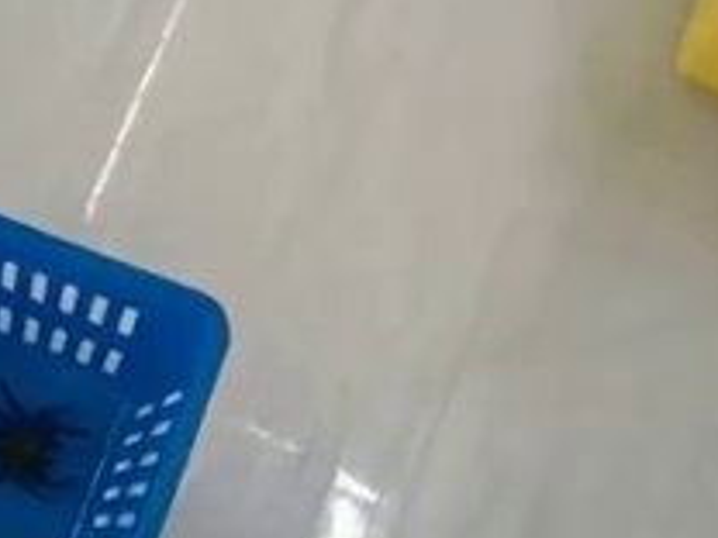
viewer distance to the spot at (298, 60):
0.321 m
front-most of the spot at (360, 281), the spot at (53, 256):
the spot at (53, 256)
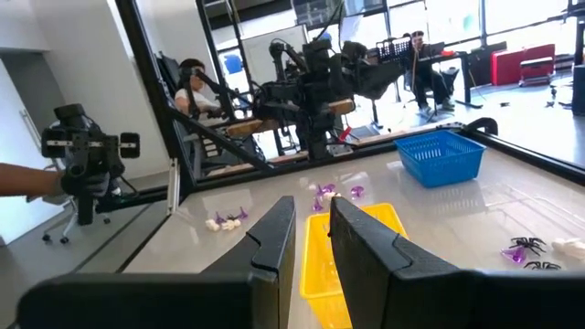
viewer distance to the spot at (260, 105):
0.885 m
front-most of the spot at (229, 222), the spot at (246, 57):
the spot at (229, 222)
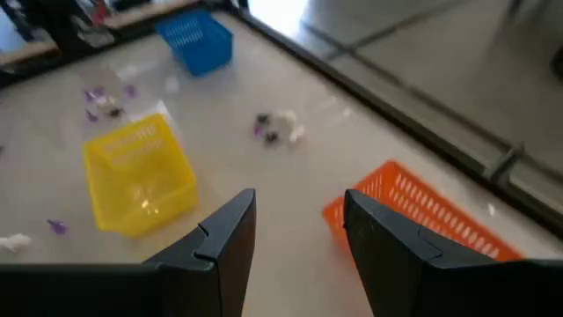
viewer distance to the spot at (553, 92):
1.712 m
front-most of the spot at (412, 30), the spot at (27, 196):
the spot at (27, 196)
